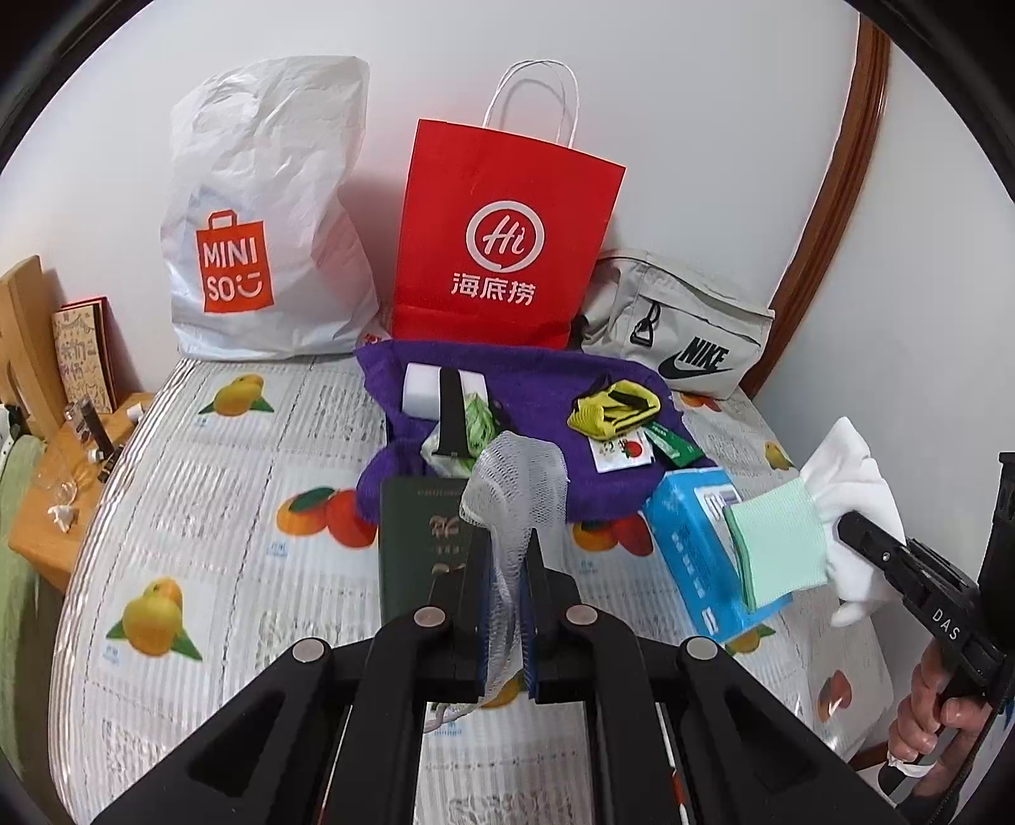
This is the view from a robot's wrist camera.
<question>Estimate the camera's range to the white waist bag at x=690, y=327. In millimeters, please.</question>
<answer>481 mm</answer>
